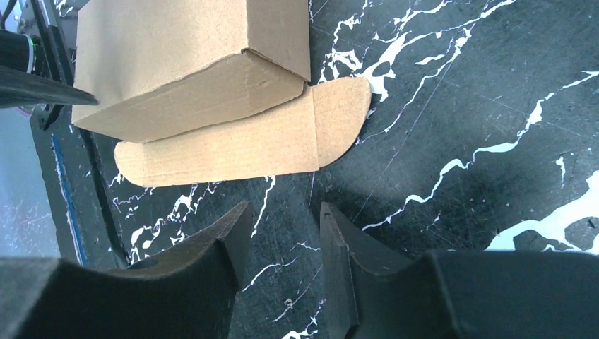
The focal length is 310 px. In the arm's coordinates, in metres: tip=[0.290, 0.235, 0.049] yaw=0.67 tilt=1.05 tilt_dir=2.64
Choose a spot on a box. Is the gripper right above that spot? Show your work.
Box: pixel (190, 63)
Spot straight below the gripper: (317, 205)
Offset right in the picture ≈ -0.037 m
Offset up in the picture ≈ 0.071 m
Picture right, in the arm's axes = (cos(yaw), sin(yaw)) = (cos(0.67), sin(0.67)) = (0.784, 0.621)
Picture up, in the arm's axes = (-sin(yaw), cos(yaw)) = (-0.621, 0.784)
Move = offset right × picture right + offset up × picture up = -0.037 × (0.784, 0.621) + 0.071 × (-0.621, 0.784) = (-0.073, 0.033) m
Goal = tip + move = (0.290, 0.235) + (-0.073, 0.033) = (0.217, 0.268) m
Distance to move = √((-0.073)² + 0.033²) = 0.080 m
Lined up (within 0.02 m)? 0.080 ≥ 0.02, so no
